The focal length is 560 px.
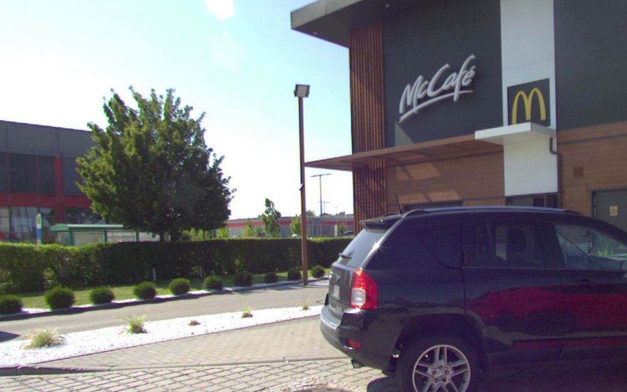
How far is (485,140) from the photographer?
15.5m

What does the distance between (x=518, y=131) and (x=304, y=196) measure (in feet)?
21.7

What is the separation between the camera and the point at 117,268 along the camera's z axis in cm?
1942

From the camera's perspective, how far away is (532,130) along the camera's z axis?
14.0 m

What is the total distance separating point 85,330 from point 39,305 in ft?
16.1

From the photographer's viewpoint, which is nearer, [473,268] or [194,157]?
[473,268]

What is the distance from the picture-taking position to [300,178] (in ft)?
56.9

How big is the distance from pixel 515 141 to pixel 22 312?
13.1 metres

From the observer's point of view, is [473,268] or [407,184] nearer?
[473,268]

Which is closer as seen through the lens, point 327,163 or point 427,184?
point 427,184

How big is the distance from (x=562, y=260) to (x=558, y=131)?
1161cm

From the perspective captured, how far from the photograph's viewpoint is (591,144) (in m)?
14.2

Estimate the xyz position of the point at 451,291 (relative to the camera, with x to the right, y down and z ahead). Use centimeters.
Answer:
(112, 75, 438)

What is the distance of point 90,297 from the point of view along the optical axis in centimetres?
1568

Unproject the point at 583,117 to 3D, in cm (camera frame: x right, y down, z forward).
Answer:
(725, -208, 1445)

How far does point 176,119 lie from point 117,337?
14.4 metres

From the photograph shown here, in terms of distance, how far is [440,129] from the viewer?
1787 centimetres

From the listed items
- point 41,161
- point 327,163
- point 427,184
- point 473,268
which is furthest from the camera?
point 41,161

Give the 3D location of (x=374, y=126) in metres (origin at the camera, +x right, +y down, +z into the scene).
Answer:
(2.19, -2.37, 19.92)

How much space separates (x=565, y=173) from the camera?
14.7 metres

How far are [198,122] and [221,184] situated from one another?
236cm

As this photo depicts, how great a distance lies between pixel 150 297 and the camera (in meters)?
14.5

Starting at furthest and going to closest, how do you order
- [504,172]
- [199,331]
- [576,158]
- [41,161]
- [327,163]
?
[41,161]
[327,163]
[504,172]
[576,158]
[199,331]
